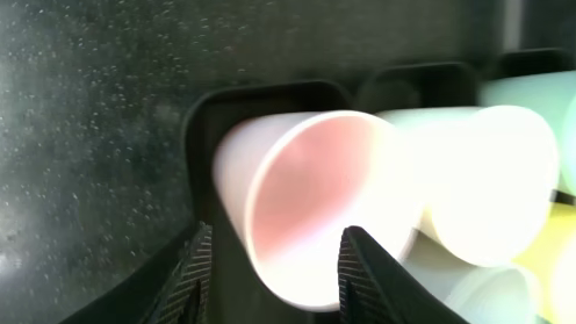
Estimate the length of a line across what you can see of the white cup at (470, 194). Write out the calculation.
True size ≈ 7.4 cm
Edge pixels: (467, 107), (473, 262)
Size in pixels = √((473 - 467)² + (262 - 107)²) = 155 px
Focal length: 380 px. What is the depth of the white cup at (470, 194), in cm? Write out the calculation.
Depth = focal length · true size / size in pixels = 380 · 7.4 / 155 = 18.1 cm
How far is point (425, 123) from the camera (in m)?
0.190
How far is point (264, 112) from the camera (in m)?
0.221
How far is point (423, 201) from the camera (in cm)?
17.0
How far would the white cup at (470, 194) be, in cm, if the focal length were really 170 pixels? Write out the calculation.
Depth = focal length · true size / size in pixels = 170 · 7.4 / 155 = 8.1 cm
